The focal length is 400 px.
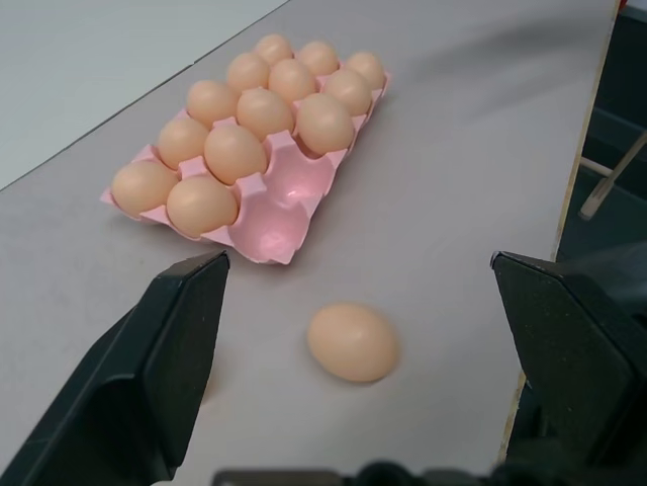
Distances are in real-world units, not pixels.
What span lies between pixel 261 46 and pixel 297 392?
297 millimetres

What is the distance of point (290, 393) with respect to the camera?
0.204 m

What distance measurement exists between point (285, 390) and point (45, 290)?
0.162 meters

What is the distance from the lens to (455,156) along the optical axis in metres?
0.322

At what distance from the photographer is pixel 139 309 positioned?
7.0 cm

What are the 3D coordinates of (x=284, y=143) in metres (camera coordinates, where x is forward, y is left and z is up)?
(0.274, 0.027, 0.070)

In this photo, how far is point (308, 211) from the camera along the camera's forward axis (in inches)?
9.61

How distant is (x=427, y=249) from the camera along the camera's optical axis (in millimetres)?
262

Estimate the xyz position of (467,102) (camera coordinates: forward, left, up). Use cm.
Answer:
(36.8, -13.4, 13.2)

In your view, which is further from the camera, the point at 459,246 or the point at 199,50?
the point at 199,50

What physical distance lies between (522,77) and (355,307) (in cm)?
33.2

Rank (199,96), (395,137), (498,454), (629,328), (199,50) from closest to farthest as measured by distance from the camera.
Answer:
(629,328), (498,454), (199,96), (395,137), (199,50)

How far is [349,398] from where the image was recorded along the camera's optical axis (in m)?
0.202

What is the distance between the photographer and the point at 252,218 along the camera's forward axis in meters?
0.252

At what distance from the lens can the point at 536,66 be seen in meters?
0.409

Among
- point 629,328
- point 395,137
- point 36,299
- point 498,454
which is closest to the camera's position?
point 629,328

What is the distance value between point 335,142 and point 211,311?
0.203 m

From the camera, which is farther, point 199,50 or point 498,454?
point 199,50

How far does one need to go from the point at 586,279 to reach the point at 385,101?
1.064ft

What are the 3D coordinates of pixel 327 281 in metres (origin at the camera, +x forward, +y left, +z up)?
(0.246, -0.002, -0.023)

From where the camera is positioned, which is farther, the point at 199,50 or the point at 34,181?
the point at 199,50

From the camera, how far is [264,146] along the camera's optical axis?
282 millimetres

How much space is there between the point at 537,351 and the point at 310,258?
182mm
